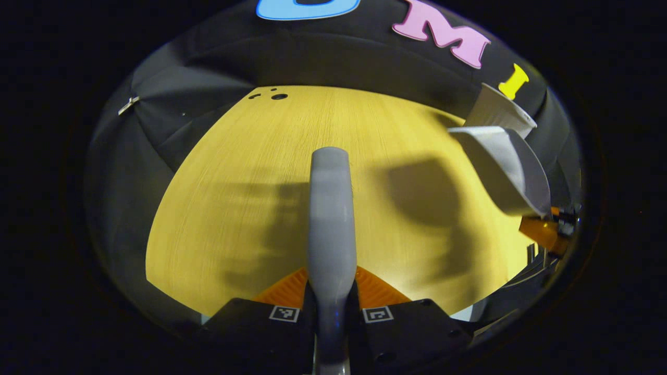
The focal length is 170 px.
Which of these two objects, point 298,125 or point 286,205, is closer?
point 286,205

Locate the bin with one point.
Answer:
[495,112]

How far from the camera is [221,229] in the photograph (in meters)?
0.20

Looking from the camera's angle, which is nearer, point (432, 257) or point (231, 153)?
point (432, 257)

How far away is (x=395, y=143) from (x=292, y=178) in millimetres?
230

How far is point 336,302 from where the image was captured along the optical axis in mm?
87

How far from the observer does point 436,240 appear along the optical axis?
0.704ft

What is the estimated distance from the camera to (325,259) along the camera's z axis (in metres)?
0.10

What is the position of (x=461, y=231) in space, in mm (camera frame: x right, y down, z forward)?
(230, 82, 224)

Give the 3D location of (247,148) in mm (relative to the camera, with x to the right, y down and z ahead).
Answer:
(-169, -96, 289)

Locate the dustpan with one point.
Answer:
[503, 169]

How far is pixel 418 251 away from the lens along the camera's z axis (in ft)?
0.67

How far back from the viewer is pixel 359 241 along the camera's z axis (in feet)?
0.69

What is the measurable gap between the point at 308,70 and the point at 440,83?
47.7cm

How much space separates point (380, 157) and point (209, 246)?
0.34 metres

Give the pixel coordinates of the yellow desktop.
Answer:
(245,172)

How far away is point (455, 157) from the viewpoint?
0.33m

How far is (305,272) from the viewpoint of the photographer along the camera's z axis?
0.12 meters

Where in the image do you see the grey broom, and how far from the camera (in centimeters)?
(330, 213), 11.6 centimeters

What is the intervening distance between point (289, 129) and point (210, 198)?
22.3cm

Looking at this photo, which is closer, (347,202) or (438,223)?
(347,202)
